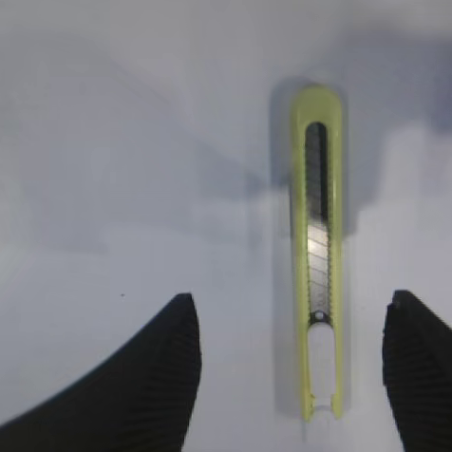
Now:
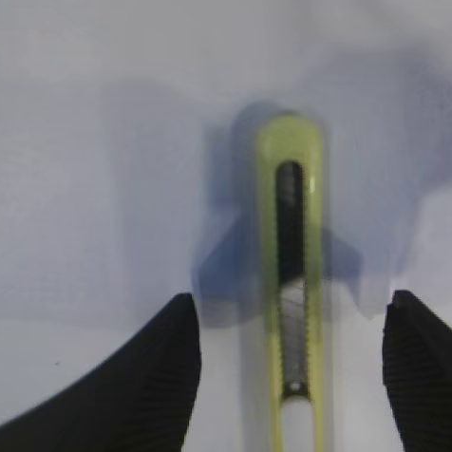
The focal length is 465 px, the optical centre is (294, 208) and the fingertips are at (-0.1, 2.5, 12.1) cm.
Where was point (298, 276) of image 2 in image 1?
[322, 221]
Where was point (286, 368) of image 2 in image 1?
[312, 299]
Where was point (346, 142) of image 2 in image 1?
[361, 109]
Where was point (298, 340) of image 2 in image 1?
[322, 275]
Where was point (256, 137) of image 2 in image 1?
[290, 104]
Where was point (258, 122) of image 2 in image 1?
[291, 93]
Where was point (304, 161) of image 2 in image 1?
[327, 123]
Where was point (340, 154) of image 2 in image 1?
[357, 119]
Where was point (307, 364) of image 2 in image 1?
[329, 295]
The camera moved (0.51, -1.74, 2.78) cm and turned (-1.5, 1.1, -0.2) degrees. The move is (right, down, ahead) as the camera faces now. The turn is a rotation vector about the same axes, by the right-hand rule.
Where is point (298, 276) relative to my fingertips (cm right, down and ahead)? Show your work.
In image 1: (322, 221)
Lens distortion: small
Corrected for the turn = (322, 221) rotated by (1.5, -1.1, 0.2) degrees = (313, 209)
Shift in y = 209 - 276 = -67 px
Pixels from centre = 209 - 208 = 1 px
Depth = (focal length × move down - pixels from centre × move ahead) / shift = (465 × (-1.74) - 1 × 2.78) / (-67) = (-809.1 - 2.78) / (-67) = -811.88 / (-67) = 12.1 cm
Right of the camera = (x - centre x) × depth / focal length = (298 - 294) × 12.1 / 465 = 0.1 cm
Down from the camera = (y - centre y) × depth / focal length = (276 - 208) × 12.1 / 465 = 1.8 cm
From the fingertips = (right, down, depth) - fingertips = (0.1, 1.8, 12.1) - (-0.1, 2.5, 12.1) = (0.2, -0.7, 0.0) cm
Between the fingers? yes
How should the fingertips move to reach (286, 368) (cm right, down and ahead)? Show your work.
In image 1: (312, 299)
Lens distortion: small
Corrected for the turn = (312, 299) rotated by (1.5, -1.1, 0.2) degrees = (303, 286)
Shift in y = 286 - 368 = -82 px
Pixels from centre = 286 - 208 = 78 px
Depth = (focal length × move down - pixels from centre × move ahead) / shift = (465 × (-1.74) - 78 × 2.78) / (-82) = (-809.1 - 216.84) / (-82) = -1025.94 / (-82) = 12.5 cm
Right of the camera = (x - centre x) × depth / focal length = (286 - 294) × 12.5 / 465 = -0.2 cm
Down from the camera = (y - centre y) × depth / focal length = (368 - 208) × 12.5 / 465 = 4.3 cm
From the fingertips = (right, down, depth) - fingertips = (-0.2, 4.3, 12.5) - (-0.1, 2.5, 12.1) = (-0.1, 1.8, 0.4) cm
Between the fingers? no
